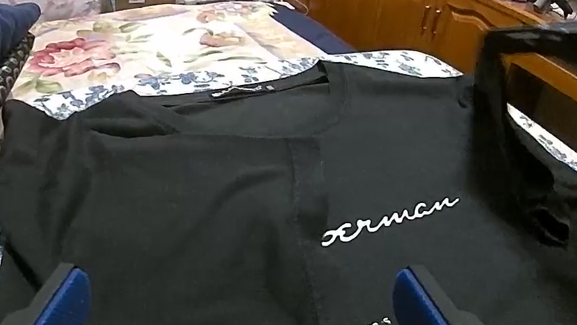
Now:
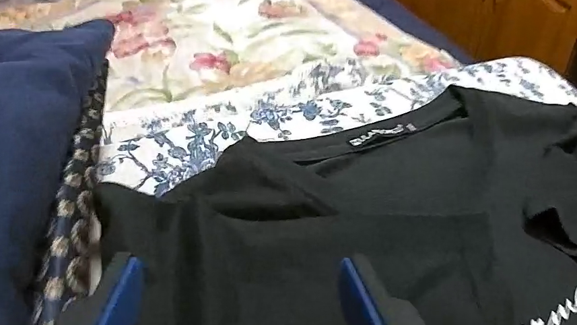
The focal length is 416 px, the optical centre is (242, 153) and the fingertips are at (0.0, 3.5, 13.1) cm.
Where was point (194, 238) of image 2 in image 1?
[65, 141]
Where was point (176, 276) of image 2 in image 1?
[48, 162]
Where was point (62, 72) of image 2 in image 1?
out of view
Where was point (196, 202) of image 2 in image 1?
[74, 120]
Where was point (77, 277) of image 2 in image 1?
out of view
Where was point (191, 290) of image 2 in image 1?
[55, 170]
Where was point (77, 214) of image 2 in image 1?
out of view
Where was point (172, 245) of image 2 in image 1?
[50, 145]
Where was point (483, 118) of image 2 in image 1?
[341, 82]
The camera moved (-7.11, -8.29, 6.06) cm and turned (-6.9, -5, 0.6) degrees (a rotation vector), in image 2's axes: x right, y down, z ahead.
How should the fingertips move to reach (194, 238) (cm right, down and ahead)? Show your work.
Match in image 1: (65, 141)
Lens distortion: significant, but it mostly cancels in the depth
Corrected for the turn = (65, 141) rotated by (6.9, 5, -0.6) degrees = (105, 93)
Parallax in y = 93 - 238 = -145 px
Pixels from centre = 93 - 153 = -60 px
Depth = (focal length × move down - pixels from centre × move ahead) / parallax = (416 × (-8.29) - (-60) × 6.06) / (-145) = (-3448.64 - (-363.6)) / (-145) = -3085.04 / (-145) = 21.3 cm
Right of the camera = (x - centre x) × depth / focal length = (194 - 242) × 21.3 / 416 = -2.5 cm
Down from the camera = (y - centre y) × depth / focal length = (238 - 153) × 21.3 / 416 = 4.4 cm
From the fingertips = (right, down, depth) - fingertips = (-2.5, 4.4, 21.3) - (0.0, 3.5, 13.1) = (-2.5, 0.9, 8.2) cm
If I closed now, would that point be between the fingertips? no
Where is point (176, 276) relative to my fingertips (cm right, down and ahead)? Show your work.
Match in image 1: (48, 162)
Lens distortion: significant, but it mostly cancels in the depth
Corrected for the turn = (48, 162) rotated by (6.9, 5, -0.6) degrees = (90, 114)
Parallax in y = 114 - 276 = -162 px
Pixels from centre = 114 - 153 = -39 px
Depth = (focal length × move down - pixels from centre × move ahead) / parallax = (416 × (-8.29) - (-39) × 6.06) / (-162) = (-3448.64 - (-236.34)) / (-162) = -3212.3 / (-162) = 19.8 cm
Right of the camera ≈ -3.3 cm
Down from the camera ≈ 6.1 cm
From the fingertips = (right, down, depth) - fingertips = (-3.3, 6.1, 19.8) - (0.0, 3.5, 13.1) = (-3.3, 2.6, 6.7) cm
If I closed now, would that point be between the fingertips? no
